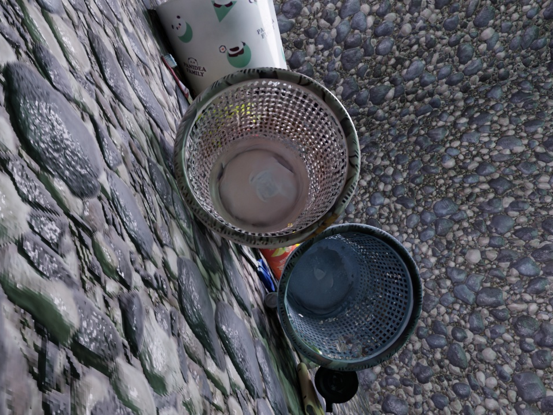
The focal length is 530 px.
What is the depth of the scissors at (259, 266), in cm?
93.1
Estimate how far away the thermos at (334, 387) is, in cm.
94.4
